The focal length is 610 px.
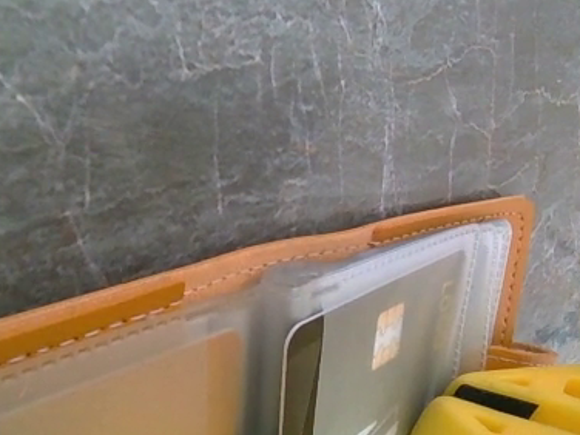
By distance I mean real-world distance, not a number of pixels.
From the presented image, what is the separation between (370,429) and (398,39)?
0.229ft

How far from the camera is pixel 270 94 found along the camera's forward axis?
3.47 inches

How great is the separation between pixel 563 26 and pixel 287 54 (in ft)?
0.283

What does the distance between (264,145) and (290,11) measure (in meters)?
0.019

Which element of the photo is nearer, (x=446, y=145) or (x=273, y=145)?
(x=273, y=145)

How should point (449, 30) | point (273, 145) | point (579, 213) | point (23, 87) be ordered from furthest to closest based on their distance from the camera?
point (579, 213), point (449, 30), point (273, 145), point (23, 87)

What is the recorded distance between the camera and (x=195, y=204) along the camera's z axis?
8.4cm

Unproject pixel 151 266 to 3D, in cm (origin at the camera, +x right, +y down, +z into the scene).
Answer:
(-1.9, 0.7, 8.1)

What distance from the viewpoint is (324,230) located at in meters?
0.104

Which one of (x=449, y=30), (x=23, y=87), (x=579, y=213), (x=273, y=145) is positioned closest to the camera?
(x=23, y=87)

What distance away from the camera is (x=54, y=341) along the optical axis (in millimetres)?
67

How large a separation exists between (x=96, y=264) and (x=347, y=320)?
0.041 meters

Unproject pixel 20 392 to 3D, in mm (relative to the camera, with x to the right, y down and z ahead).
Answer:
(-28, 18, 62)

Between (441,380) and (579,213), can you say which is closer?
(441,380)

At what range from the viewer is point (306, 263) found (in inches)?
3.79

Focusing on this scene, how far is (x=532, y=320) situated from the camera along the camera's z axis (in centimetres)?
17.8

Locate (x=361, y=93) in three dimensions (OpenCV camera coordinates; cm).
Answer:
(1.2, -2.0, 10.2)

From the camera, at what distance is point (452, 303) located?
4.96 inches

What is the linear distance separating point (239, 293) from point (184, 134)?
0.024m

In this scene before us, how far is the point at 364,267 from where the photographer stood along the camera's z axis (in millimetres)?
99

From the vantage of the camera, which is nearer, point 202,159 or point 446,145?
point 202,159

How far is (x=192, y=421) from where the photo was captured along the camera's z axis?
8.0 centimetres

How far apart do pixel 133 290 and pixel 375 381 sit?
52 mm
